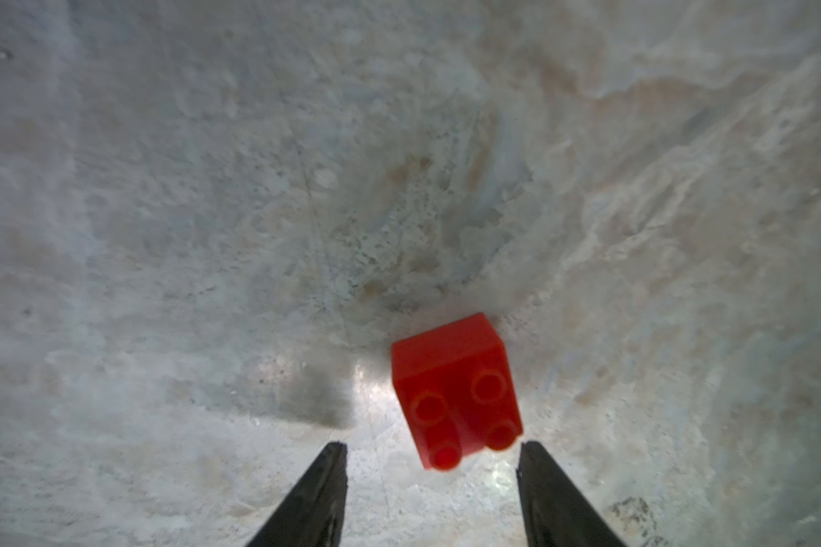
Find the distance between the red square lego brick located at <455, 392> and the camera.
about 8 centimetres
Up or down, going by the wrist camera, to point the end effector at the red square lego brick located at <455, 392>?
up
